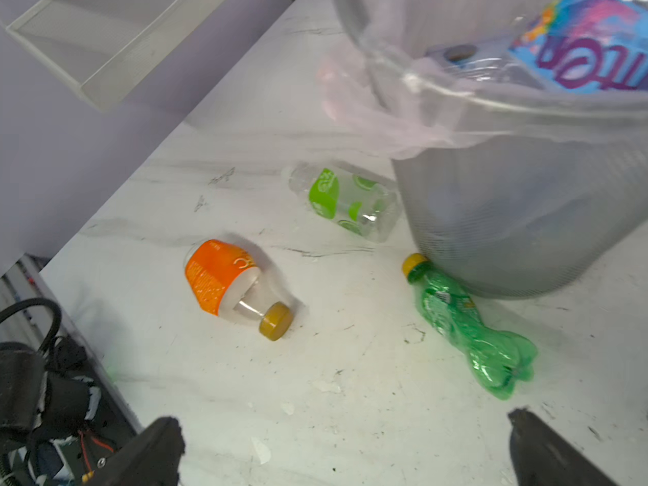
<question>Which way must you shift to be aligned with the green label at x=323, y=196: left or right?</question>
<answer>left</answer>
<question>Looking at the image, is the all-green bottle at x=501, y=353 situated on the gripper's left or right?</question>
<answer>right</answer>
<question>How much farther forward along the approach axis is the green label at x=323, y=196 than the fingertips? Report lengths in centimeters. Roughly is fine. Say it as you would aloud.</question>
<answer>thirty-three centimetres</answer>
<question>How far ahead of your fingertips is the all-green bottle at x=501, y=353, counting only the way the gripper faces? Report lengths in centimeters. Roughly is fine. Say it as you would aloud.</question>
<answer>fifteen centimetres</answer>
